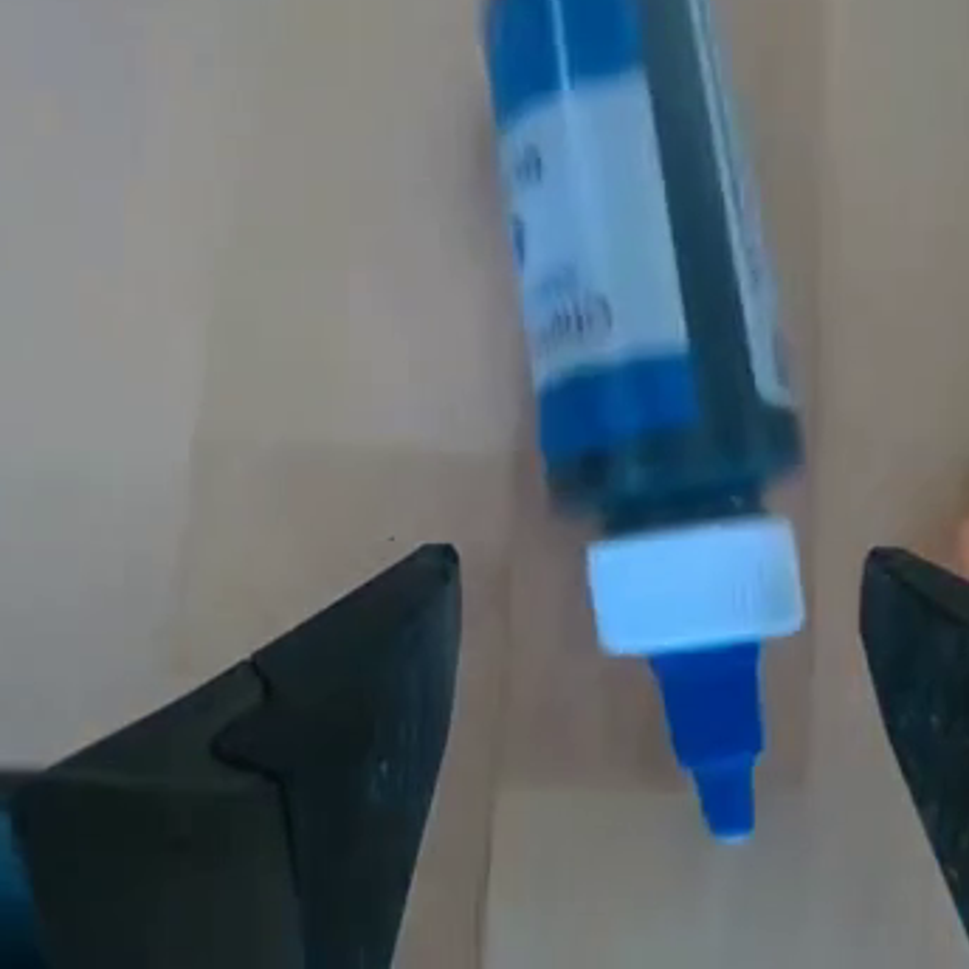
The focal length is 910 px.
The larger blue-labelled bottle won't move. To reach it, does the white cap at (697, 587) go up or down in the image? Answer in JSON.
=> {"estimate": "up"}
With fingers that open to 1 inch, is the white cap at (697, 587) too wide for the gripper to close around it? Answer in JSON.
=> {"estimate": false}
